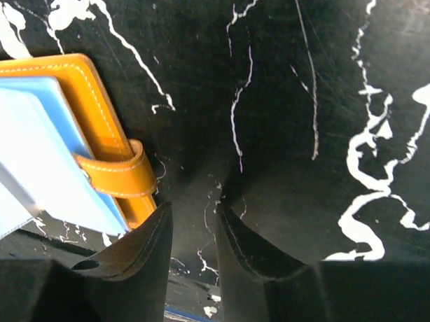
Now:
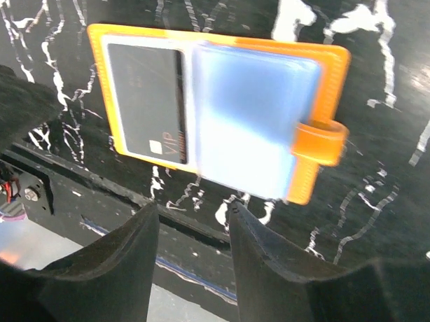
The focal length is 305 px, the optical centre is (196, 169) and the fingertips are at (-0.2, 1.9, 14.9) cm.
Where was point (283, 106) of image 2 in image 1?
[50, 140]
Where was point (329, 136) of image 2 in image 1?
[117, 169]
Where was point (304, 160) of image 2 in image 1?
[112, 195]
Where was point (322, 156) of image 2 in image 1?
[126, 190]
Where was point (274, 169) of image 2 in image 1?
[93, 206]
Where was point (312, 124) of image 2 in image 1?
[95, 156]
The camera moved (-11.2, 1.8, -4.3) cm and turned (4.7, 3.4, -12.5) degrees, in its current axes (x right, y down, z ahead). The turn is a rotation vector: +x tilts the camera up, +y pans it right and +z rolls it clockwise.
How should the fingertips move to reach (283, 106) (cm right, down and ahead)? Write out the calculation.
In image 1: (50, 140)
Lens distortion: small
Without the rotation = (50, 140) rotated by (-4.7, -3.4, 12.5) degrees = (36, 131)
Parallax in x = 36 - 283 = -247 px
Pixels from centre = 36 - 196 = -160 px
Depth = (focal length · move right - pixels from centre · move ahead) / parallax = (305 · (-11.2) - (-160) · (-4.3)) / (-247) = (-3416 - 688) / (-247) = -4104 / (-247) = 16.6 cm
Right of the camera = (x - centre x) · depth / focal length = (283 - 196) · 16.6 / 305 = 4.7 cm
Down from the camera = (y - centre y) · depth / focal length = (106 - 169) · 16.6 / 305 = -3.4 cm
Offset = (right, down, depth) - fingertips = (4.7, -3.4, 16.6) - (-0.2, 1.9, 14.9) = (4.9, -5.3, 1.7) cm
Between the fingers? no
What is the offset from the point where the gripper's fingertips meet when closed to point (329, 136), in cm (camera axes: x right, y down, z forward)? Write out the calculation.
In image 1: (117, 169)
Lens distortion: small
Without the rotation = (117, 169) rotated by (-4.7, -3.4, 12.5) degrees = (97, 175)
Parallax in x = 97 - 329 = -232 px
Pixels from centre = 97 - 196 = -99 px
Depth = (focal length · move right - pixels from centre · move ahead) / parallax = (305 · (-11.2) - (-99) · (-4.3)) / (-232) = (-3416 - 425.7) / (-232) = -3841.7 / (-232) = 16.6 cm
Right of the camera = (x - centre x) · depth / focal length = (329 - 196) · 16.6 / 305 = 7.2 cm
Down from the camera = (y - centre y) · depth / focal length = (136 - 169) · 16.6 / 305 = -1.8 cm
Offset = (right, down, depth) - fingertips = (7.2, -1.8, 16.6) - (-0.2, 1.9, 14.9) = (7.4, -3.7, 1.7) cm
Between the fingers? no
